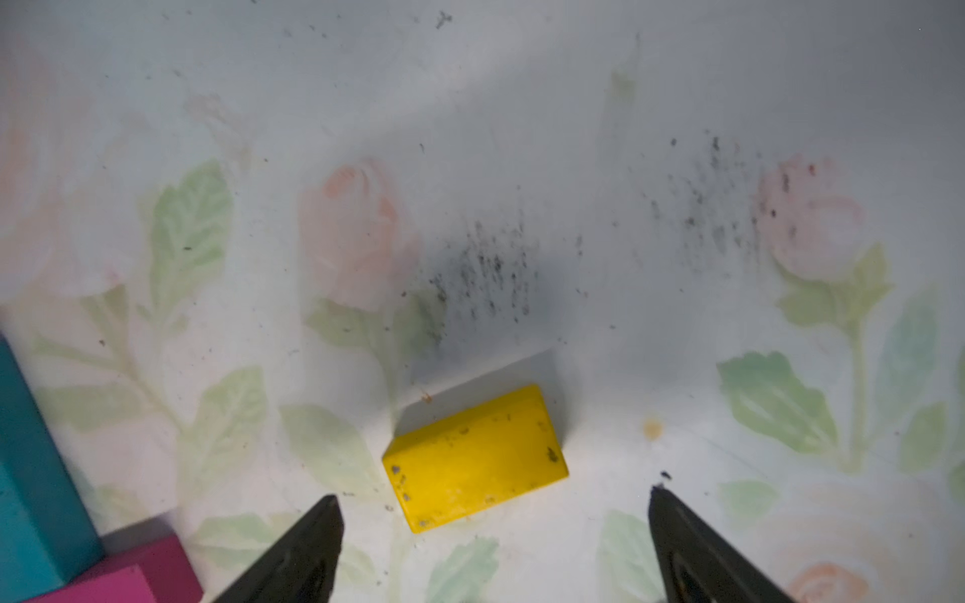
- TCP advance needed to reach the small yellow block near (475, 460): 1.9 cm
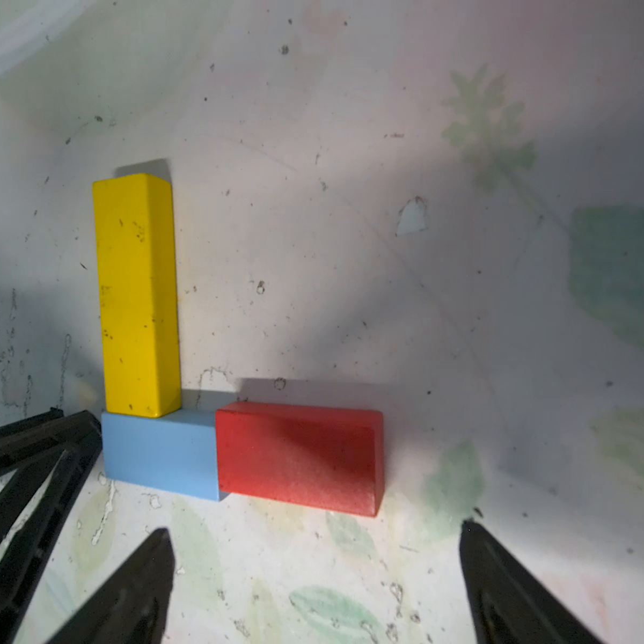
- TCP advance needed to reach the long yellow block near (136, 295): 7.1 cm
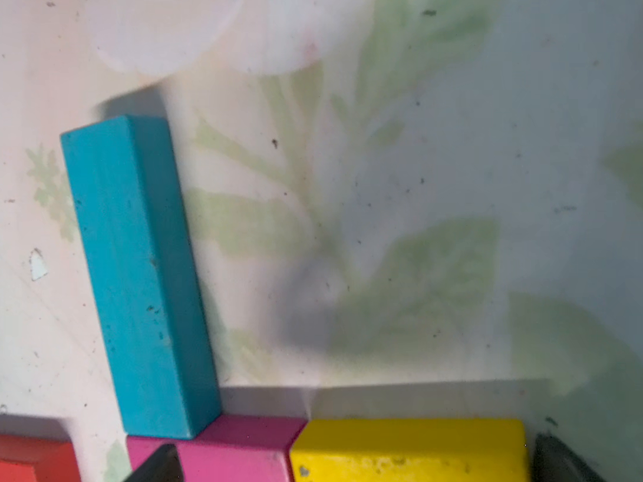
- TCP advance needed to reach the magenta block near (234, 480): 0.9 cm
